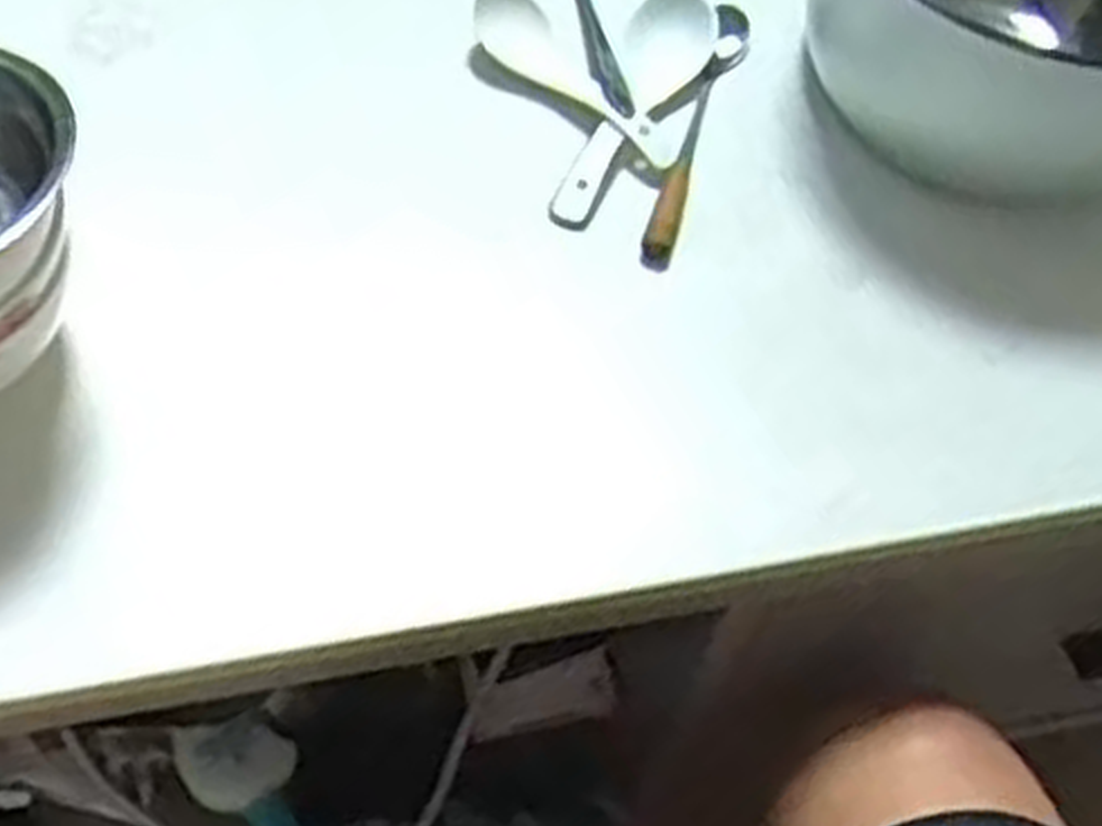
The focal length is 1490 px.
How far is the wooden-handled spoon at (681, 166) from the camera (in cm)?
65.4
